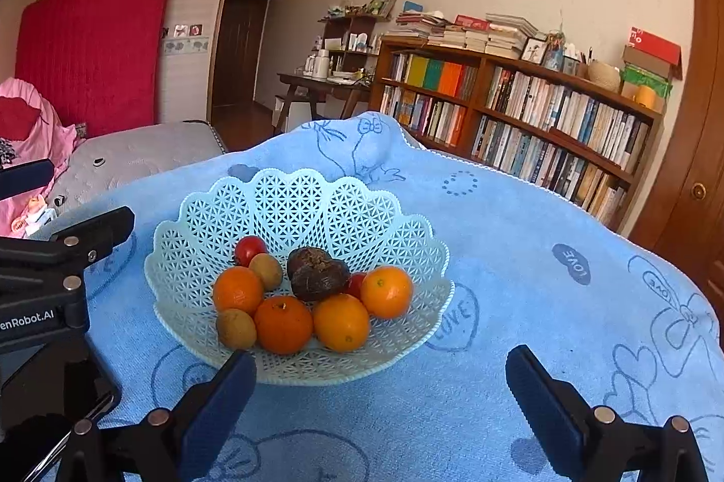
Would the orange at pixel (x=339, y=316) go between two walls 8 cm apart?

yes

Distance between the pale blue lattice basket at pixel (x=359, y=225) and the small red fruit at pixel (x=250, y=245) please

~10.4 cm

